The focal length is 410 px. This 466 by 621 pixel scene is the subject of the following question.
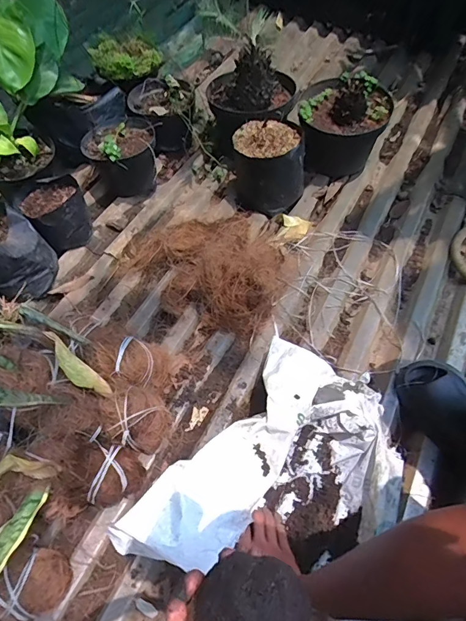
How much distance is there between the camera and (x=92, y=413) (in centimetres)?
63.4

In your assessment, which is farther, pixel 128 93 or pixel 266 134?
pixel 128 93

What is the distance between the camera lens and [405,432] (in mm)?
674

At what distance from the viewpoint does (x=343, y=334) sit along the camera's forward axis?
2.635ft

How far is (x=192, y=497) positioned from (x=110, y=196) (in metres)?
0.76

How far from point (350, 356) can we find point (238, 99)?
2.185ft

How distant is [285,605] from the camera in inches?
9.51

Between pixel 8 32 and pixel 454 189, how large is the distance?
1.03 metres

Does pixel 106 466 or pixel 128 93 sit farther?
pixel 128 93

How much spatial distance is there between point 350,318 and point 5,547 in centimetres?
66.3

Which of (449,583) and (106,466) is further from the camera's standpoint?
(106,466)

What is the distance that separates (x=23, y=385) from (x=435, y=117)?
1299 millimetres

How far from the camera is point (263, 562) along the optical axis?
10.34 inches

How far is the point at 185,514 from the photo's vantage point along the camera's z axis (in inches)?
20.03

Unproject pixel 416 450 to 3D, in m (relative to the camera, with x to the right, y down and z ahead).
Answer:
(0.297, 0.227, 0.663)

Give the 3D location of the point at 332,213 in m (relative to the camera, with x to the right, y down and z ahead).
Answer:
(0.233, -0.226, 0.956)

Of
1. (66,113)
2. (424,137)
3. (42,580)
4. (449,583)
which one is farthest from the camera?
(424,137)

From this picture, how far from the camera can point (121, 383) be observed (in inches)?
26.06

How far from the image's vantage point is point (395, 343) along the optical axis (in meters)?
0.78

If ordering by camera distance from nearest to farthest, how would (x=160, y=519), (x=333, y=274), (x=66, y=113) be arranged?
(x=160, y=519) < (x=333, y=274) < (x=66, y=113)

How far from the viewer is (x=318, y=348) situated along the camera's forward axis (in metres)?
0.77

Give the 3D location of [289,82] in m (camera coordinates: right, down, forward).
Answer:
(0.141, -0.569, 1.023)

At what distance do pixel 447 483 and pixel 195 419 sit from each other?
0.42 meters
